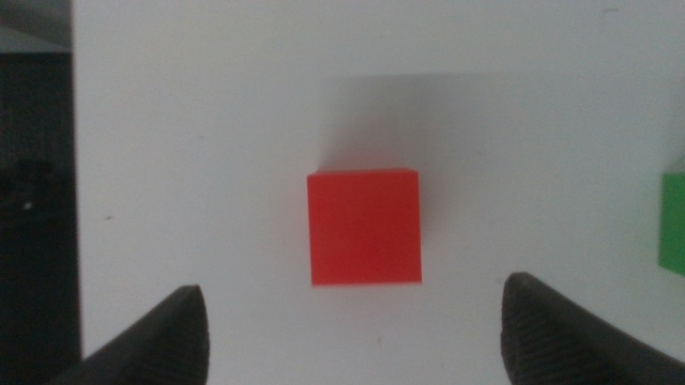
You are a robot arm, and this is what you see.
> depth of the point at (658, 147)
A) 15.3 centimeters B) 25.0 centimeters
B
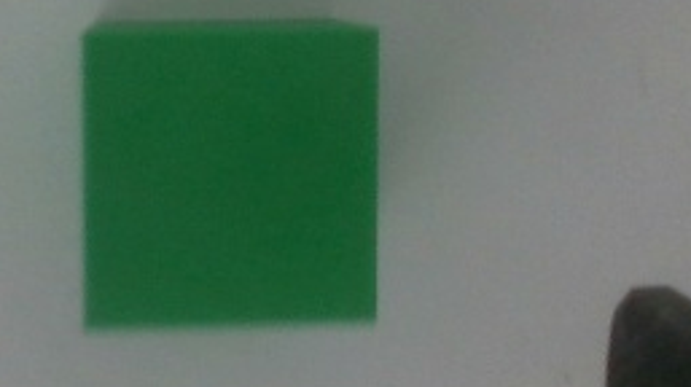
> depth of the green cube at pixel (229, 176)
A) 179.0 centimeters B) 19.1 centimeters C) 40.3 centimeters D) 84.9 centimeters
B
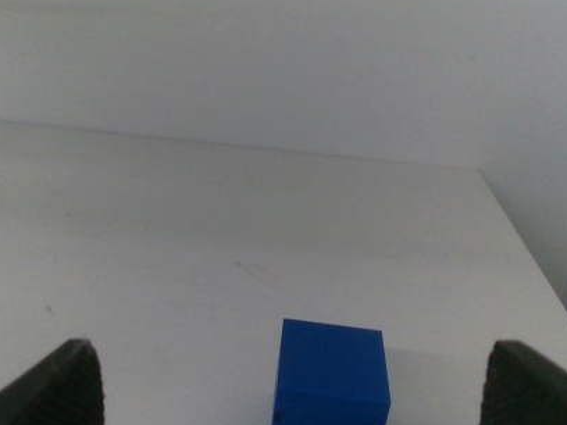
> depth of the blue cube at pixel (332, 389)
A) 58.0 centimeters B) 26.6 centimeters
B
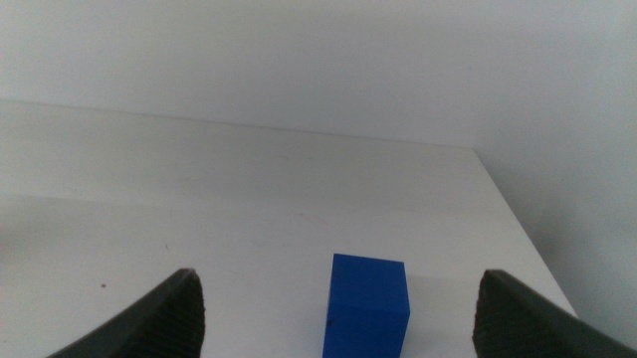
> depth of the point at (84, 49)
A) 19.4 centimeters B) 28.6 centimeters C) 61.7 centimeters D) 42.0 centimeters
C
